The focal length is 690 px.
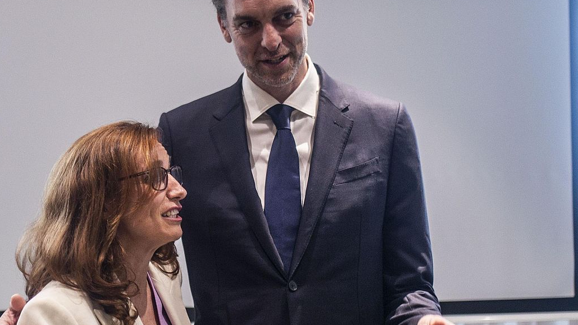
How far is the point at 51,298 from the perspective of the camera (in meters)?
1.37

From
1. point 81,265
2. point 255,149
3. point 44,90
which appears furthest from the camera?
point 44,90

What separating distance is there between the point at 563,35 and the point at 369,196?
6.04 ft

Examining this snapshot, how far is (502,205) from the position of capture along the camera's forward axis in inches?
120

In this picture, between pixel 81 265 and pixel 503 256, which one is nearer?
pixel 81 265

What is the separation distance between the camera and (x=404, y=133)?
174 centimetres

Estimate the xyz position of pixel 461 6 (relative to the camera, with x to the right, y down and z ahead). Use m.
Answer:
(0.74, -0.67, 3.05)

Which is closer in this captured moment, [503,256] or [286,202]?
[286,202]

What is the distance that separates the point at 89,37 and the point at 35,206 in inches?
30.6

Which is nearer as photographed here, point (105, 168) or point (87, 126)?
point (105, 168)

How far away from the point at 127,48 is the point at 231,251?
5.46ft

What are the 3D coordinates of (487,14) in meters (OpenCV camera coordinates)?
(0.86, -0.64, 3.05)

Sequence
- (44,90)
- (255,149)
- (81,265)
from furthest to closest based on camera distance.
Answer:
(44,90), (255,149), (81,265)

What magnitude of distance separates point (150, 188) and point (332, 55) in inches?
64.7

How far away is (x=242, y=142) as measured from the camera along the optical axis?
5.61 feet

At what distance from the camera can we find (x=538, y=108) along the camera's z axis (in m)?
3.05

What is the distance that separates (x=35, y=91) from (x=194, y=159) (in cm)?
158

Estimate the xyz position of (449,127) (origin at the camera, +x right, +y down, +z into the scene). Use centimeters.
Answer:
(69, -15, 304)

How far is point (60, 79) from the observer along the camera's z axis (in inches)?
119

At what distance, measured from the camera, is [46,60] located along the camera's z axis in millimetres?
3020

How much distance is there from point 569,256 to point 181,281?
6.37ft

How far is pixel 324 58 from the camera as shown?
3.04m

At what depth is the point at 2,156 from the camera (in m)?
3.01
